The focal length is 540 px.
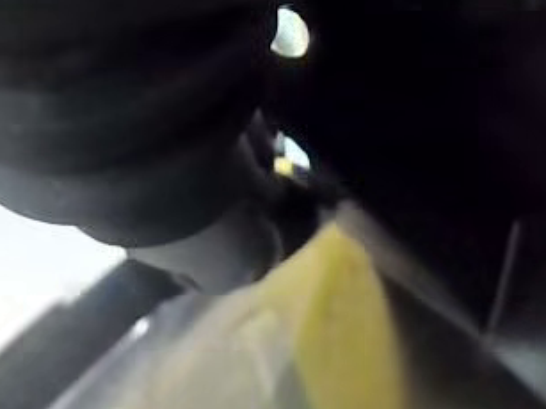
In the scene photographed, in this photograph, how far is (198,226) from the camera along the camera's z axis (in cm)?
8.0

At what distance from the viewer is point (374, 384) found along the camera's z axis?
11.0 cm

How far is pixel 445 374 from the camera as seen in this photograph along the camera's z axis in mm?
110

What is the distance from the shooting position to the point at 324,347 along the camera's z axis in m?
0.11

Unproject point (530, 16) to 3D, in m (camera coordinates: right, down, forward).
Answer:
(0.030, -0.022, 0.057)

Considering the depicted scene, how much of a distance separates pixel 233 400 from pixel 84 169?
0.06 m

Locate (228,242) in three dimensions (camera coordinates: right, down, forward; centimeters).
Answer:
(-0.6, 0.6, 8.4)

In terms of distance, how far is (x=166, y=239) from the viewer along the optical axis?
0.266ft

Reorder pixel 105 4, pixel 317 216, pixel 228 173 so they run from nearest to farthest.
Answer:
1. pixel 105 4
2. pixel 228 173
3. pixel 317 216

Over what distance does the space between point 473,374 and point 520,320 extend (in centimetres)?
1.5

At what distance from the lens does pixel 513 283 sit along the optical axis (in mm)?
100

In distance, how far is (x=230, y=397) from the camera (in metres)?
0.11

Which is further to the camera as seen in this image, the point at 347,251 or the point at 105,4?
the point at 347,251

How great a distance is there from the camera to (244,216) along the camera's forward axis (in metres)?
0.08

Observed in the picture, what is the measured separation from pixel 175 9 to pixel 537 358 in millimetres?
94

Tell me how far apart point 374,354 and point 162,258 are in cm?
5.1

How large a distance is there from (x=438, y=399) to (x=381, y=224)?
5.0 cm

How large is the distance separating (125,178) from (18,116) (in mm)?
14

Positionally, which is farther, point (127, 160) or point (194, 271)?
point (194, 271)

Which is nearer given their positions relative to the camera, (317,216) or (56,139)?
(56,139)

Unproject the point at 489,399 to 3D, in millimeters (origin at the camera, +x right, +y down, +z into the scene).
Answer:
(43, 39, 105)

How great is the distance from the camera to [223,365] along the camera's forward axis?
110 millimetres

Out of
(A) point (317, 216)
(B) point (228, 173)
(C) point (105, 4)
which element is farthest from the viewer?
(A) point (317, 216)
